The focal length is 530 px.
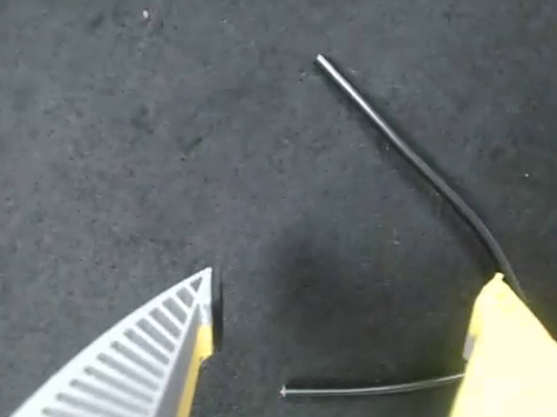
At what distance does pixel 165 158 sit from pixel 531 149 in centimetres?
10.2

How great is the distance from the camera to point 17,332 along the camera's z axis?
155 mm

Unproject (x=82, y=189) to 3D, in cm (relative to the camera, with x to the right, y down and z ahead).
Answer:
(-5.6, -0.6, 15.0)

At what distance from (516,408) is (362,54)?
9.8 centimetres

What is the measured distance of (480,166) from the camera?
153 mm

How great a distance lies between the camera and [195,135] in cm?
15.0

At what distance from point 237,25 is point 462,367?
11.7 centimetres

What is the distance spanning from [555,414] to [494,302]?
36mm

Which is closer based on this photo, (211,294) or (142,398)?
(142,398)

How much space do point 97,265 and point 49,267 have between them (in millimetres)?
14

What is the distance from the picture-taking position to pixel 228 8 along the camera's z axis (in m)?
0.146

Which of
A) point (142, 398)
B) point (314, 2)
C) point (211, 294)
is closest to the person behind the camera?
point (142, 398)

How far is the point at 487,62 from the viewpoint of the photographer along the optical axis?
0.150 meters

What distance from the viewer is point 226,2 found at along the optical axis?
0.146m

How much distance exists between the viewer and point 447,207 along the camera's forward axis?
0.507 feet

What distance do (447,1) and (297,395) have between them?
119 millimetres

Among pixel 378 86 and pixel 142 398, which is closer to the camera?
pixel 142 398

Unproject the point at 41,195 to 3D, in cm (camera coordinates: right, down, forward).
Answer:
(-6.8, -0.4, 15.0)

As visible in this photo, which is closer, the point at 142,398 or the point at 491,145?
the point at 142,398

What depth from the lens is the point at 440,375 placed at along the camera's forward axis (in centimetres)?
16.1

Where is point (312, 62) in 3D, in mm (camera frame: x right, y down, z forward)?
(9, -40, 148)

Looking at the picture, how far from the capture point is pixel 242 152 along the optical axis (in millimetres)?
151

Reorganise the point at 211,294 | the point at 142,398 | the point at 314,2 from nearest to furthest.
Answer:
the point at 142,398 < the point at 211,294 < the point at 314,2
